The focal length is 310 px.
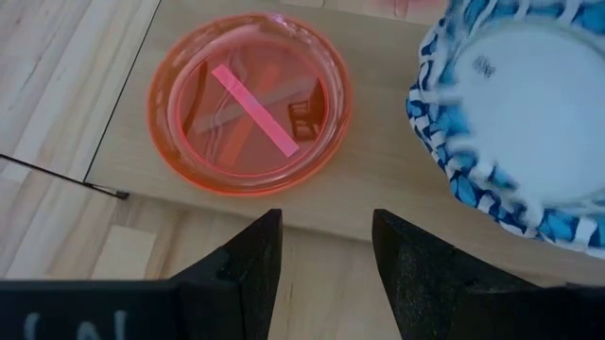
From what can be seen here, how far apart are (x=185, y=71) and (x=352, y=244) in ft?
0.646

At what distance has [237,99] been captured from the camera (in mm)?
245

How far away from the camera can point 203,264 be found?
66 mm

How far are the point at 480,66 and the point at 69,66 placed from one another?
1.244 feet

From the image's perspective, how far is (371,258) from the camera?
9.97 inches

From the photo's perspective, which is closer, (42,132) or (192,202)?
(192,202)

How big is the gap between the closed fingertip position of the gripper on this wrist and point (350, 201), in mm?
116

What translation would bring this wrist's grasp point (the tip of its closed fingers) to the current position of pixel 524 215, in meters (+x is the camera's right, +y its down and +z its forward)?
(0.104, 0.003, 0.048)

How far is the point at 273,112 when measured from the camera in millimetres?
241

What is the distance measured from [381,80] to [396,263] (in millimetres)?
201

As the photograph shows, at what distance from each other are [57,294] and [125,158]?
22.6 centimetres

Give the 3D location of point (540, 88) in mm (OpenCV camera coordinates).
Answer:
(174, -63, 224)

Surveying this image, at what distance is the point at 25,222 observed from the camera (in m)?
0.260

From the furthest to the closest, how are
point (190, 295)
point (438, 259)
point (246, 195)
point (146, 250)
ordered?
point (146, 250)
point (246, 195)
point (438, 259)
point (190, 295)

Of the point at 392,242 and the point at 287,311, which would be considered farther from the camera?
the point at 287,311

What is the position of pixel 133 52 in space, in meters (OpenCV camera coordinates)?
(-0.176, -0.125, 0.311)

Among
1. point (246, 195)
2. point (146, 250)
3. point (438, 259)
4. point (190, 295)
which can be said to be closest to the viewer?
point (190, 295)

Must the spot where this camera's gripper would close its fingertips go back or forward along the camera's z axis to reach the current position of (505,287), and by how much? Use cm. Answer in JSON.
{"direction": "back", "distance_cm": 5.3}

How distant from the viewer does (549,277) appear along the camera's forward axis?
0.683 ft

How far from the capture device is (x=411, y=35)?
26.9 centimetres

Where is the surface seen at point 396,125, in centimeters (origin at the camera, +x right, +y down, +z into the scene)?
(7.3, -3.8, 24.2)

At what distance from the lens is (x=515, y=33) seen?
229mm

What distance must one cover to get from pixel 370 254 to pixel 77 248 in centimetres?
24.4

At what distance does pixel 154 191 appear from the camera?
224 mm

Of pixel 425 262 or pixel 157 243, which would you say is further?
pixel 157 243

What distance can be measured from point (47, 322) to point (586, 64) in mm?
313

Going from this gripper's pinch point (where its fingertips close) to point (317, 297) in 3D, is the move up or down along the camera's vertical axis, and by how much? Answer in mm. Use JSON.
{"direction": "down", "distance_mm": 80}
